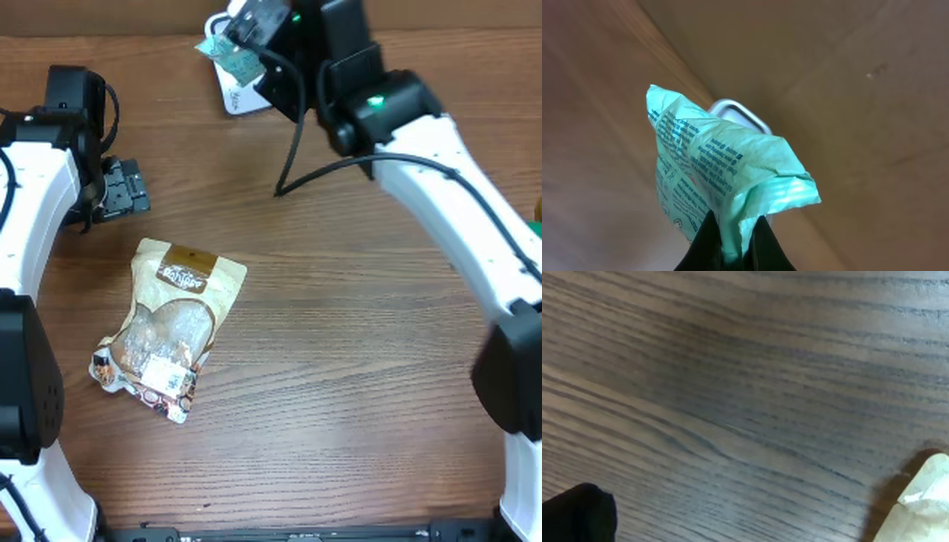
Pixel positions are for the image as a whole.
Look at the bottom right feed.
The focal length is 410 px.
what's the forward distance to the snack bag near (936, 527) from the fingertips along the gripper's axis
It's 50 mm.
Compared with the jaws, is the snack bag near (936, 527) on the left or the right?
Easy: right.
